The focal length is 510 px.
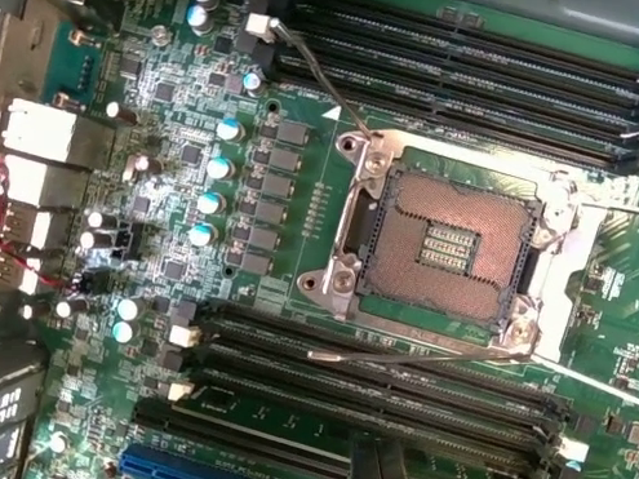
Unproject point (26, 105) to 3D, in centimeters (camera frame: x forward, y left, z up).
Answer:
(17.8, 10.1, 4.6)

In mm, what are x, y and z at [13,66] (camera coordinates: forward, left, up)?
(178, 105, 59)

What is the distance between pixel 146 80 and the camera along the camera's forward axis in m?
0.205

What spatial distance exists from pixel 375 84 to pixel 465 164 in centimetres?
4.6

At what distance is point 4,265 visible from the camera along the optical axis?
19.4 cm

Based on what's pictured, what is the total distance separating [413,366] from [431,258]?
0.139ft

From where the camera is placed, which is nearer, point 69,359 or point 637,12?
point 637,12

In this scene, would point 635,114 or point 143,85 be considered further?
point 143,85

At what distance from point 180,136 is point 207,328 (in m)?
0.077

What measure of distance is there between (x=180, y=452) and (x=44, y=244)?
9.9 cm

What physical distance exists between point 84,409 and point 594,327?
0.685 ft

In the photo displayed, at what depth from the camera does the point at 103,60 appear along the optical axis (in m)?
0.206

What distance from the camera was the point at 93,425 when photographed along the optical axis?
21.0cm

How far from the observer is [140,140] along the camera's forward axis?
0.675ft

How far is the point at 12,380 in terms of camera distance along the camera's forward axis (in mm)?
191

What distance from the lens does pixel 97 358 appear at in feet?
0.686

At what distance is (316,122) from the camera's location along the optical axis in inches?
7.86

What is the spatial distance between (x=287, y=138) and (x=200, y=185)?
0.131 ft

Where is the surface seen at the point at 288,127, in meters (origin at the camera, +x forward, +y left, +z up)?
(0.194, 0.012, 0.042)

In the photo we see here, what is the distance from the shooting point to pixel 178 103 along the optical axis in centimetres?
20.4
